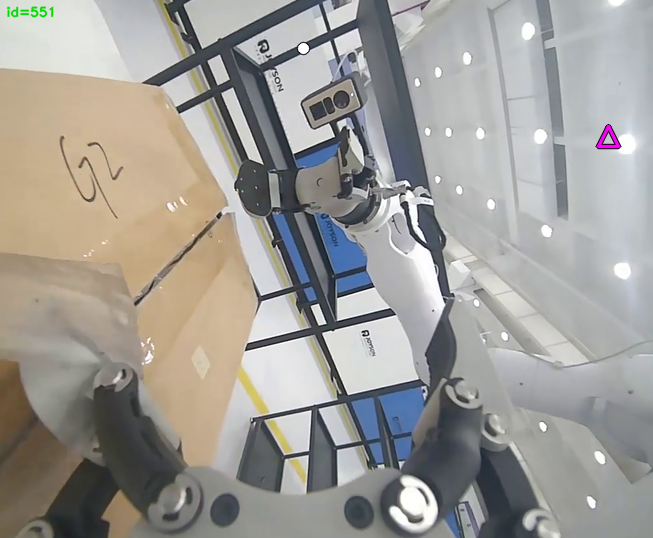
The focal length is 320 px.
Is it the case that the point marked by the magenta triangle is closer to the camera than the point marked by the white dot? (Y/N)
N
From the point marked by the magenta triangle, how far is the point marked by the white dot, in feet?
13.9
